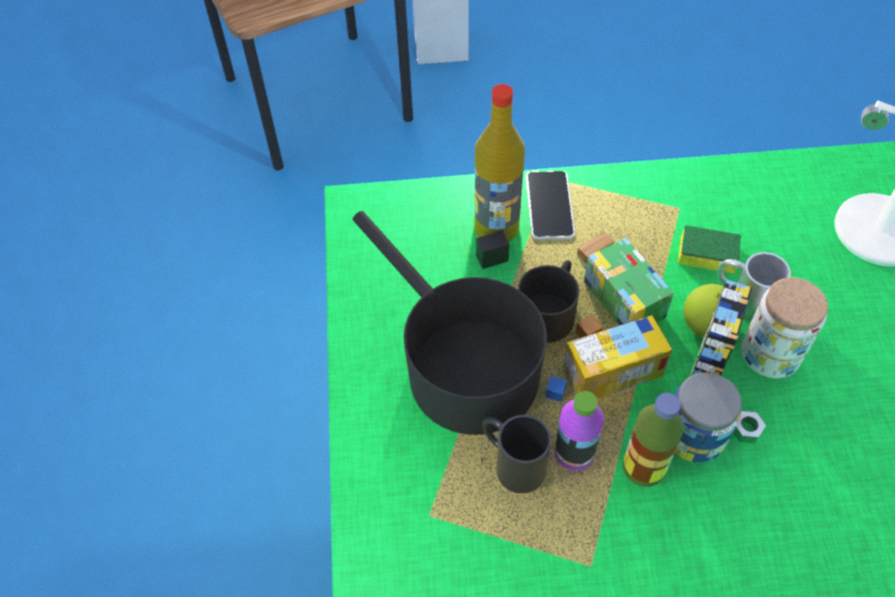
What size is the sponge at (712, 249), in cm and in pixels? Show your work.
Physical size ≈ 9.1 cm
Edge pixels: (681, 244), (739, 254)
Apparent size = sqrt((739 - 681)^2 + (254 - 244)^2) = 59 px
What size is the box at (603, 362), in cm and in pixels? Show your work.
Physical size ≈ 15.2 cm
Edge pixels: (566, 375), (667, 342)
Apparent size = sqrt((667 - 566)^2 + (375 - 342)^2) = 106 px
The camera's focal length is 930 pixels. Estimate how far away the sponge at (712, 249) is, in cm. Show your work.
Depth = focal length * physical size / apparent size = 930 * 9.1 / 59 = 143.4 cm
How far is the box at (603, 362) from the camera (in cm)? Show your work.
Depth = focal length * physical size / apparent size = 930 * 15.2 / 106 = 133.4 cm
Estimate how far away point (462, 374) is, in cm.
138.3
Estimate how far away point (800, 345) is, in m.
1.295
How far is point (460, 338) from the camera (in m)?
1.420
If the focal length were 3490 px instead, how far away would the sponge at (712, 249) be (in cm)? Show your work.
Depth = focal length * physical size / apparent size = 3490 * 9.1 / 59 = 538.3 cm
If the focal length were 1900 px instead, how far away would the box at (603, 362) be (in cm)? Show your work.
Depth = focal length * physical size / apparent size = 1900 * 15.2 / 106 = 272.5 cm
